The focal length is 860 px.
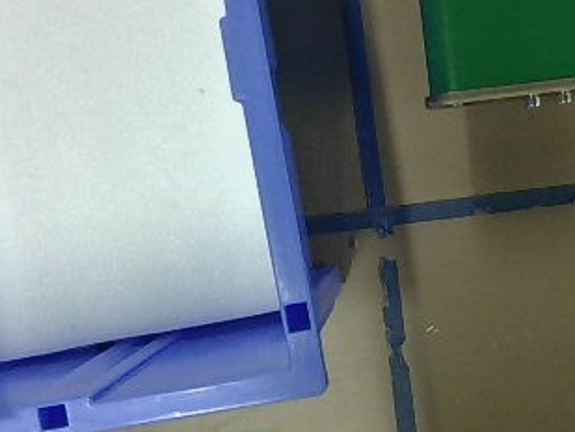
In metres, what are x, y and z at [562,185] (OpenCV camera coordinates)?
(0.141, -0.016, 0.430)

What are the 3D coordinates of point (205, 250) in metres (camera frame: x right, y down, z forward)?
(-0.038, 0.017, 0.415)

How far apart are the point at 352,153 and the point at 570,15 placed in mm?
132

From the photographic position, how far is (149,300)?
1.377 feet

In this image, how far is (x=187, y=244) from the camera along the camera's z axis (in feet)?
1.366

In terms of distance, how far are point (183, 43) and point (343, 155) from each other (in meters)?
0.096

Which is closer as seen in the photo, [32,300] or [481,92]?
[481,92]

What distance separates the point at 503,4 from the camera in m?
0.366

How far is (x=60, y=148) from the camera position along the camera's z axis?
1.393ft

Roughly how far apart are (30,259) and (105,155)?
0.062m

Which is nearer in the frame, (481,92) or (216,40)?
(481,92)

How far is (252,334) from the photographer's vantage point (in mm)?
394

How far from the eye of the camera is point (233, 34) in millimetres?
309

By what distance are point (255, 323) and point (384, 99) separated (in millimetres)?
131

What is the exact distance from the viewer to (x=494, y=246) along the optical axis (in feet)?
1.431

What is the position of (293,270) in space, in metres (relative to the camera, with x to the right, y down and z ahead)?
(0.002, 0.020, 0.312)

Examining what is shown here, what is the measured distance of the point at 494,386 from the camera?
1.438 ft

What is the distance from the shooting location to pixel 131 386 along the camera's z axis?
1.115 feet

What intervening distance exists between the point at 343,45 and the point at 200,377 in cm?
19.6

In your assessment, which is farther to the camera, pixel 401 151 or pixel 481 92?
pixel 401 151
